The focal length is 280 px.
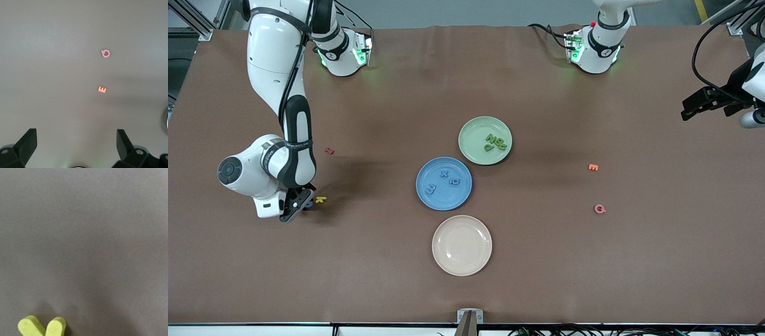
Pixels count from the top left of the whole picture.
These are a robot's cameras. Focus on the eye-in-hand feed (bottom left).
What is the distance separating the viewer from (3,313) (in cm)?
16.3

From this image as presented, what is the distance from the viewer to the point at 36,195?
0.159 metres

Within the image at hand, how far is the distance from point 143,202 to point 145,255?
0.091 feet

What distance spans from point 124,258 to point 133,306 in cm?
2.6

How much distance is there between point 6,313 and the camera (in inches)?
6.39

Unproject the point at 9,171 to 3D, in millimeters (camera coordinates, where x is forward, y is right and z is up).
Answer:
(162, -37, 41)

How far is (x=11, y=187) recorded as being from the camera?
162mm

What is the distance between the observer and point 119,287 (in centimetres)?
14.9

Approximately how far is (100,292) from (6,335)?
0.058 metres

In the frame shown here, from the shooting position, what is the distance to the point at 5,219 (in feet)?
0.534

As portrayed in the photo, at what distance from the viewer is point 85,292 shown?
0.502 feet

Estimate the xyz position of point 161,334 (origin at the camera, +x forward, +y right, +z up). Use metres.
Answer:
(0.144, 0.042, -0.044)

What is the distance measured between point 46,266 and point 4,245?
25 millimetres

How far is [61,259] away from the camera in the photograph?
15.6 cm

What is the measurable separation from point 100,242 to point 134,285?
0.029 meters

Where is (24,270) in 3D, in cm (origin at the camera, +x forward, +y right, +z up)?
(16.0, -3.1, -1.0)

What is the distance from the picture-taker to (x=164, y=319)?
5.66 inches

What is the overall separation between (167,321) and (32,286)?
7.6 centimetres
